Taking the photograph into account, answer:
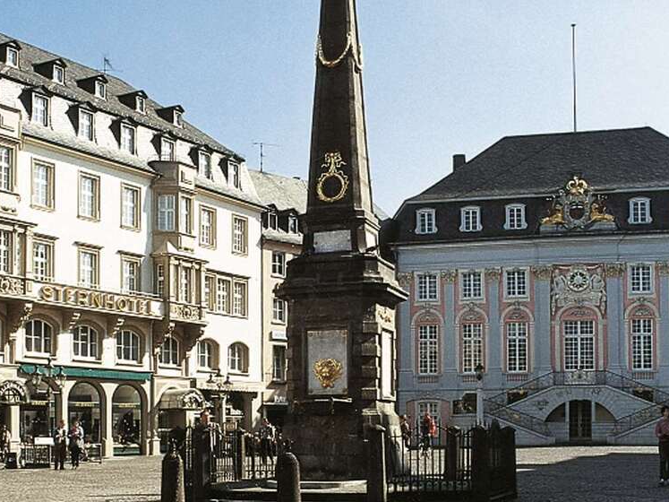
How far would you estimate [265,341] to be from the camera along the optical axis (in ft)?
206

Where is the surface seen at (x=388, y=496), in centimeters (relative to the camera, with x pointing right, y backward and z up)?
(78, -2071, -356)

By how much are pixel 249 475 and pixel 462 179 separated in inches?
1851

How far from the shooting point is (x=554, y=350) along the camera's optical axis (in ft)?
227

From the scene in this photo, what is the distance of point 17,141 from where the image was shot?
154ft

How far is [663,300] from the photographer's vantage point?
6819cm

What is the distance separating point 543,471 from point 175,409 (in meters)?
23.9

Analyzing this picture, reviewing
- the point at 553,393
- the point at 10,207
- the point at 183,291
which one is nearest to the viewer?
the point at 10,207

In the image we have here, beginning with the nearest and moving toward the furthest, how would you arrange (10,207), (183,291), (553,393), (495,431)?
(495,431) → (10,207) → (183,291) → (553,393)

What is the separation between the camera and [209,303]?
2291 inches

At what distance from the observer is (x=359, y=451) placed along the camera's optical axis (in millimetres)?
24141

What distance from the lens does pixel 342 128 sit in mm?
25385

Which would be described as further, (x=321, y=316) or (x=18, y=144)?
(x=18, y=144)

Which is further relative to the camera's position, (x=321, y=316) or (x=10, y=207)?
(x=10, y=207)

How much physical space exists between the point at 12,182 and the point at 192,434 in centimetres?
2582

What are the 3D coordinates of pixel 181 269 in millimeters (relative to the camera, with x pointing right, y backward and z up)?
(-6006, -55720, -720)

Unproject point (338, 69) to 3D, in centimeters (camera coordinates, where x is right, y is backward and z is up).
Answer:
(6, -2557, 326)

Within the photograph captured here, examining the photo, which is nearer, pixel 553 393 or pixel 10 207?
pixel 10 207

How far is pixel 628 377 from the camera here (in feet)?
223

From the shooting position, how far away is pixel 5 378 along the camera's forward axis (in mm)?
46483

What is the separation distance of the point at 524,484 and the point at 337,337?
5.79m

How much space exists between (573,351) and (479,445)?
49469 millimetres

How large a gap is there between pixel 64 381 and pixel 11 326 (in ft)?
11.6
